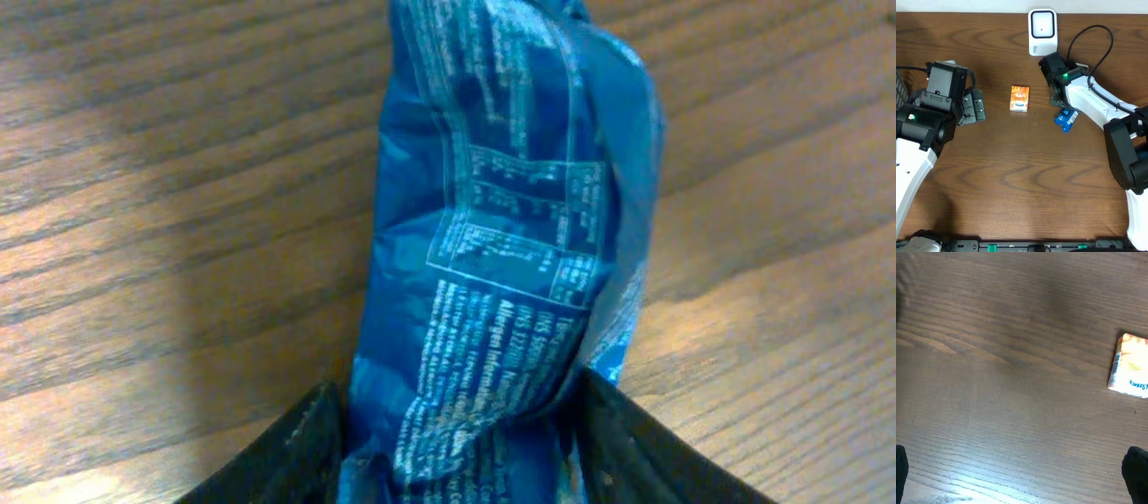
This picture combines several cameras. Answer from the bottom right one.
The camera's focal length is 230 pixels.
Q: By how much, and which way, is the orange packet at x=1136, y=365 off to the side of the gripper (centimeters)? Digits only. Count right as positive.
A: 15.9
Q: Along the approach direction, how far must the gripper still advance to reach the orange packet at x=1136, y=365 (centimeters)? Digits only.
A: 20.1
